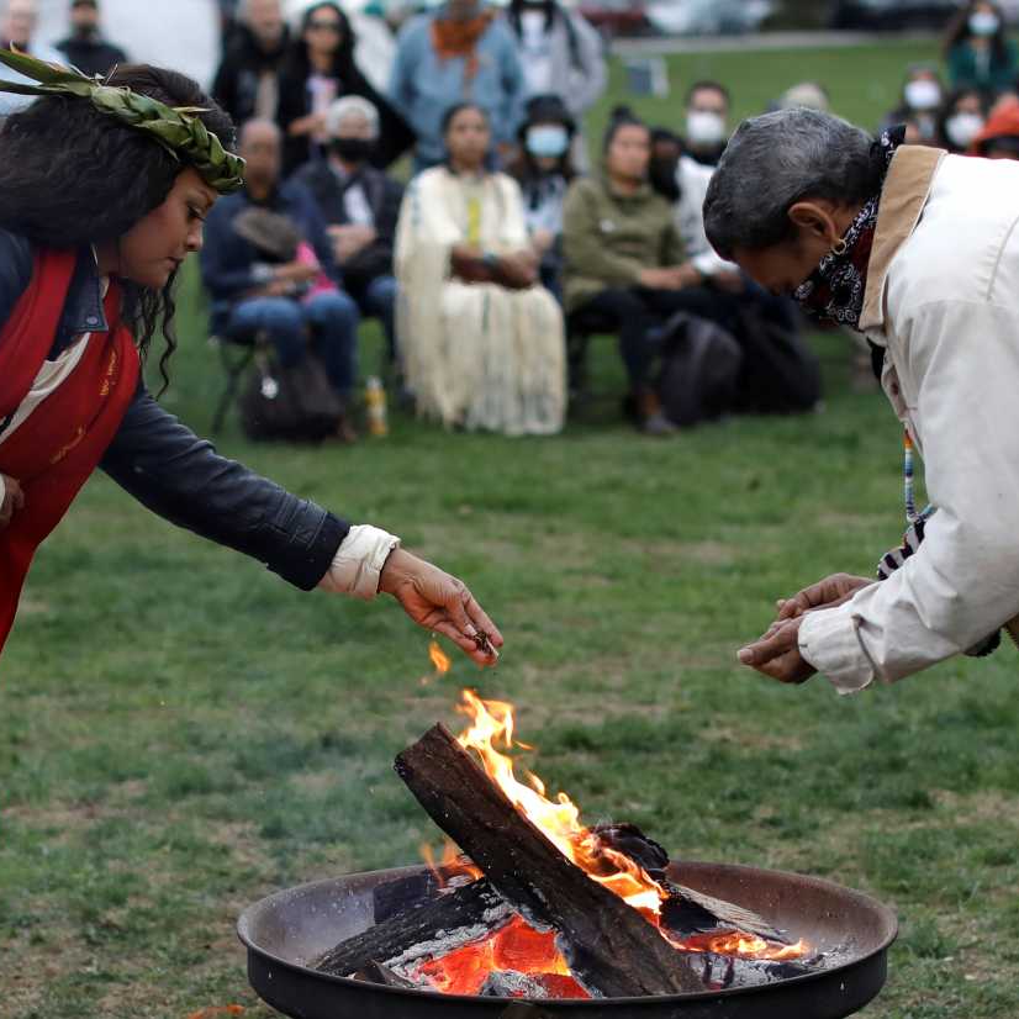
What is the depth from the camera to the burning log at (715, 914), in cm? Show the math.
Edges: (666, 897), (785, 941)
Physical size across the line of sight: about 22.8 cm
Apparent size = sqrt((785 - 666)^2 + (941 - 897)^2) = 127 px
Focal length: about 2020 px
Distance from the camera = focal length * physical size / apparent size = 2020 * 22.8 / 127 = 362.6 cm
